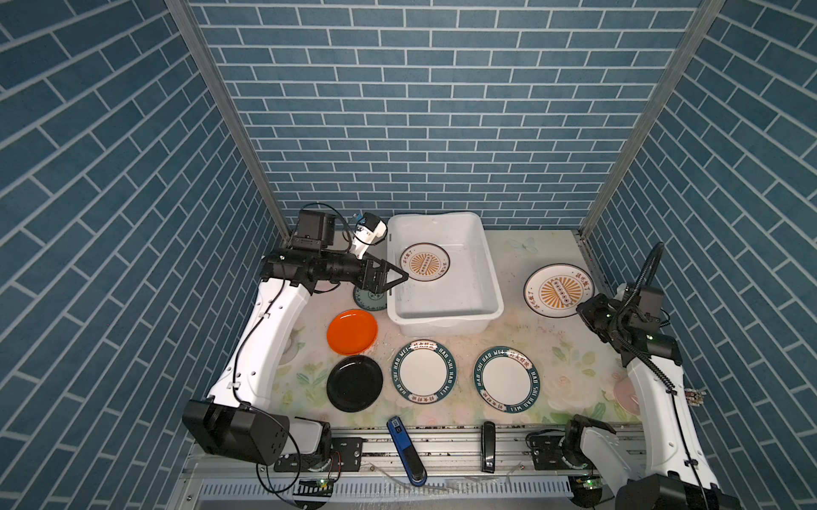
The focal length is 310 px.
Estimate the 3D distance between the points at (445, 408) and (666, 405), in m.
0.506
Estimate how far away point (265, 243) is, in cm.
112.8
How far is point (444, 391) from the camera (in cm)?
83.9
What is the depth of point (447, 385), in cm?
84.7
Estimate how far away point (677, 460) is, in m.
0.405
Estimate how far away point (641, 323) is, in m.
0.576
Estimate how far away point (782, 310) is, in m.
0.582
